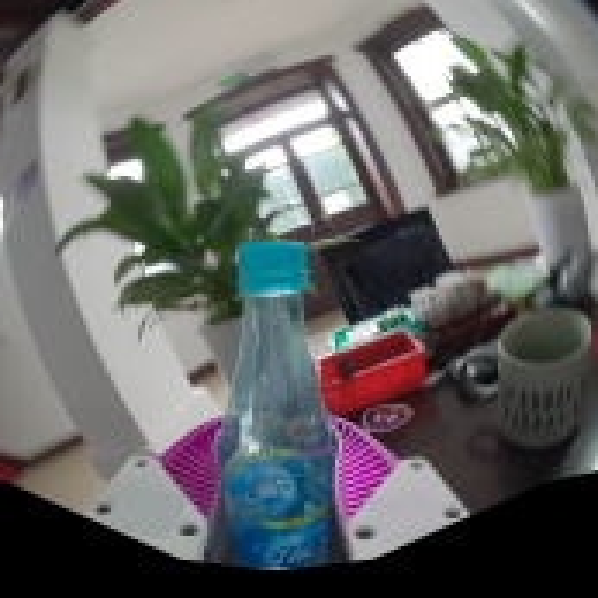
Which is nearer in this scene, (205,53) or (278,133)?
(205,53)

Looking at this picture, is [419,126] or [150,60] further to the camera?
[419,126]

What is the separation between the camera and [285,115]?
3.338 meters

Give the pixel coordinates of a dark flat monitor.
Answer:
(385, 260)

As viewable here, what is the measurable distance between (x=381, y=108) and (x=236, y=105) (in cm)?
177.3

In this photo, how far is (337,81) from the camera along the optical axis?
2.865 metres

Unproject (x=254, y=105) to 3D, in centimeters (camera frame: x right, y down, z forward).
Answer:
(-54.1, -250.5, 329.7)

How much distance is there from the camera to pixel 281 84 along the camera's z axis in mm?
3014

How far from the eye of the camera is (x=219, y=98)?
9.641 ft

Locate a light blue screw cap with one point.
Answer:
[271, 267]

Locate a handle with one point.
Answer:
(461,385)

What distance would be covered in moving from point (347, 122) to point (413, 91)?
95.9 centimetres

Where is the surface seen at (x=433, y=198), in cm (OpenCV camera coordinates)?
(162.2, -117.9, 320.4)

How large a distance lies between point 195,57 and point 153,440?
3.424m

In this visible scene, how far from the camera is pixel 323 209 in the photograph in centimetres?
362.0

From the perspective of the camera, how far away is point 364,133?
9.951 feet

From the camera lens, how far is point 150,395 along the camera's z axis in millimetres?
1191

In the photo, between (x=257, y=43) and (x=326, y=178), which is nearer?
(x=257, y=43)

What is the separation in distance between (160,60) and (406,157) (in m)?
2.905

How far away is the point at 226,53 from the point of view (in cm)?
243.7
